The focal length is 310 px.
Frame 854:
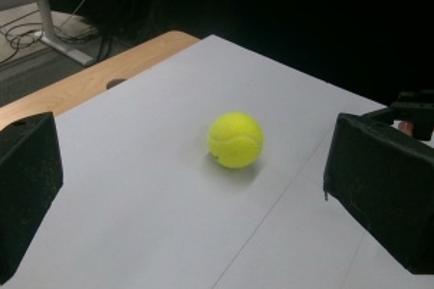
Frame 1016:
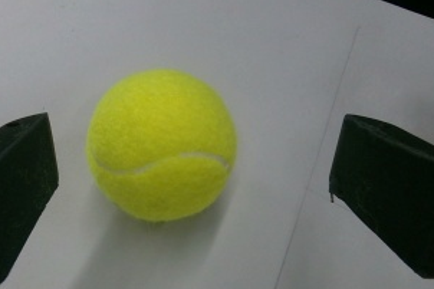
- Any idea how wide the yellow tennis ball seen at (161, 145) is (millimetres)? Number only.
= 61
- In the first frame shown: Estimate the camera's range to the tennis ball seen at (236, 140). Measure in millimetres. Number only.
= 348
